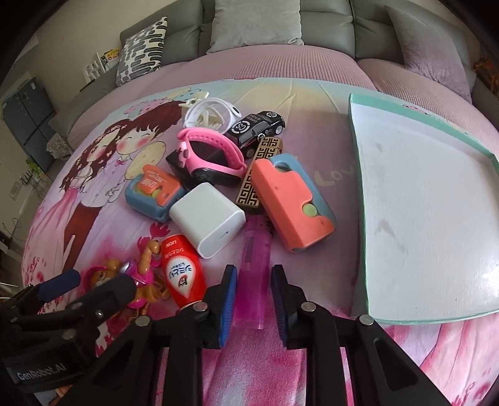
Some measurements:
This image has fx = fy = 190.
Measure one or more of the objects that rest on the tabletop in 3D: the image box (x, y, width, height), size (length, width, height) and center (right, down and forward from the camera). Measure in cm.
- orange and blue toy: [251, 154, 85, 99], [6.6, 3.9, 2.9], [2.9, 0.0, 13.0] cm
- white power adapter: [170, 183, 76, 76], [4.3, 4.0, 2.2], [-3.0, 1.2, 13.7] cm

